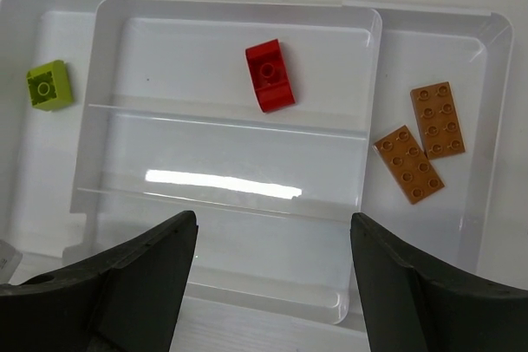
<question>If this photo were turned upside down, which would then appear higher in it: the orange studded plastic brick @ (411, 169) or the red lego @ (264, 59)?</question>
<answer>the orange studded plastic brick</answer>
<question>If a robot used the yellow-green lego @ (48, 85)'s position as its estimate of where the orange studded plastic brick @ (411, 169) is, which way would that estimate be off in the image, left or right?</question>
<answer>left</answer>
<question>From the camera's view, does putting your hand on the left side of the red lego @ (264, 59) and pushing move the red lego @ (264, 59) toward the orange studded plastic brick @ (411, 169)?</question>
<answer>yes</answer>
<question>A vertical partition drawn in the image halfway between the yellow-green lego @ (48, 85) and the red lego @ (264, 59) splits the picture in two. Which part holds the red lego @ (264, 59): left or right?</question>
<answer>right</answer>
<question>Zoomed in at the top of this image and scrolling down, which of the orange studded plastic brick @ (411, 169) or the red lego @ (264, 59) comes into view first?</question>
<answer>the red lego</answer>
